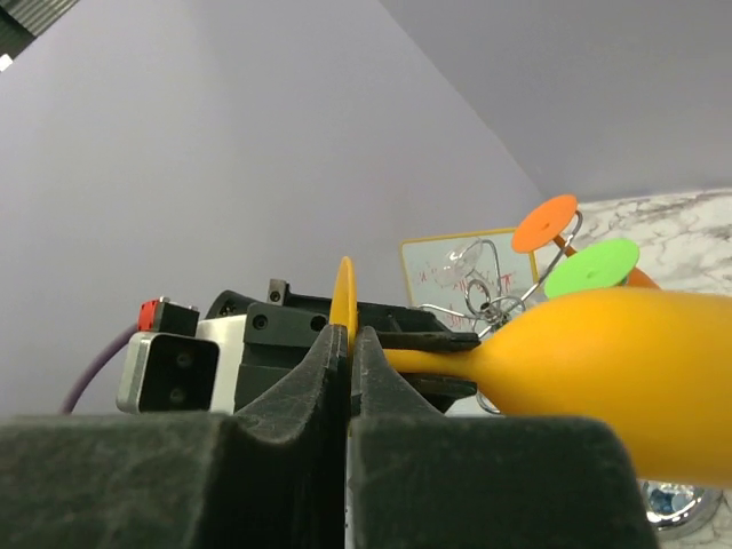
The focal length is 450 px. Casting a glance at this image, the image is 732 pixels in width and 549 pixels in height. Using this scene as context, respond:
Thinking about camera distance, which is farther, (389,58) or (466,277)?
(389,58)

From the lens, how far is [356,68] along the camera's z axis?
0.867 m

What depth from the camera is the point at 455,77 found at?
0.928 meters

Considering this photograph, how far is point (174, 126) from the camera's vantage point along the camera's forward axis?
29.46 inches

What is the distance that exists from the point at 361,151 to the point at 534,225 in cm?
50.6

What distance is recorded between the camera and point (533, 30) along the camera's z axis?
716 millimetres

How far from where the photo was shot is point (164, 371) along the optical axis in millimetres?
221

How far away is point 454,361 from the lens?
0.546ft

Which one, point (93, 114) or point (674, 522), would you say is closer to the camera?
point (674, 522)

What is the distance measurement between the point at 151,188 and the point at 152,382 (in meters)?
0.619

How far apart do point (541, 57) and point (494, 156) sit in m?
0.277

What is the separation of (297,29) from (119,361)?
67.0cm

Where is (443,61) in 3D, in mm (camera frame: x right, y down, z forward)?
(150, -441, 907)

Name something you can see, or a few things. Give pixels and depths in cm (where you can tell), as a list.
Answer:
- green glass [594,267]
- orange glass [546,223]
- bowl [618,366]: 13.6 cm

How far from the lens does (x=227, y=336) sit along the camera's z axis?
0.243 meters

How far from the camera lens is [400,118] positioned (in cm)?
91.3

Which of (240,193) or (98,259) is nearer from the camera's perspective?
(98,259)

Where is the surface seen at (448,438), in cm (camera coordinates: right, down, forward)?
(0.6, 1.2, 3.3)
